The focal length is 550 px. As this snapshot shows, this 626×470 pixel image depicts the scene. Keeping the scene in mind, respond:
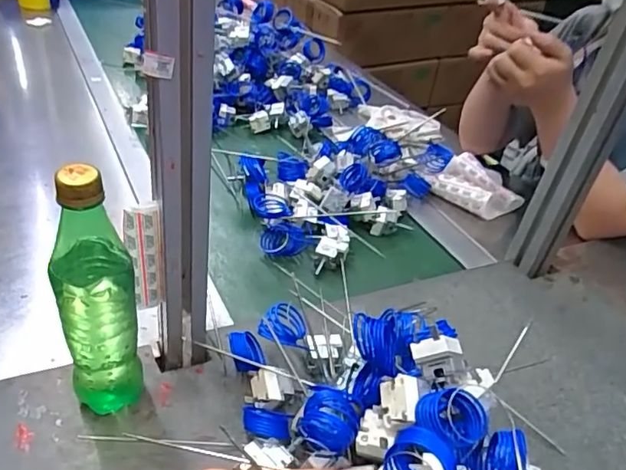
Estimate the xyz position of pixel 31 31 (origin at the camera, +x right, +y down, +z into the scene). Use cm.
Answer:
(-71.9, -51.9, 135.8)

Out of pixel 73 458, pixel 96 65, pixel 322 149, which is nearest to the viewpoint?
pixel 73 458

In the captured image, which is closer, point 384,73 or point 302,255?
point 302,255

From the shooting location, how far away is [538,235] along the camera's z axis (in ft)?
2.385

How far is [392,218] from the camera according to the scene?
79.9 cm

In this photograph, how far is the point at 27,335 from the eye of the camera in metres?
0.545

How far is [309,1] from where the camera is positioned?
80.04 inches

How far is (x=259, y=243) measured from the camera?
2.423 feet

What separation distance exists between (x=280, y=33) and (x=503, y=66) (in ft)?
1.589

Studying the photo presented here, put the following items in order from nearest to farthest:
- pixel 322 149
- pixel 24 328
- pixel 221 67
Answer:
pixel 24 328 < pixel 322 149 < pixel 221 67

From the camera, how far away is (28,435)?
0.447 m

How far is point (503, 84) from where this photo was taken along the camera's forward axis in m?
0.763

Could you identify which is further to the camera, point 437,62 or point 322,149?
point 437,62

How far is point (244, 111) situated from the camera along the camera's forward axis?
41.08 inches

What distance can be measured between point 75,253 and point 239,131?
2.049ft

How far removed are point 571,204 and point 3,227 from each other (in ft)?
2.337

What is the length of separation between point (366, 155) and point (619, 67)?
34.9 centimetres

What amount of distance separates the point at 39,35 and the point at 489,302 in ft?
4.088

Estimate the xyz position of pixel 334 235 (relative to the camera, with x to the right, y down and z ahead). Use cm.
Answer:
(2.7, 0.2, 73.7)

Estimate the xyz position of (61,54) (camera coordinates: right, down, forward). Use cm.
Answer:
(-61.4, -44.0, 130.4)

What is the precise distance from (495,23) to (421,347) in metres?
0.580

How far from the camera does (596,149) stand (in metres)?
0.668
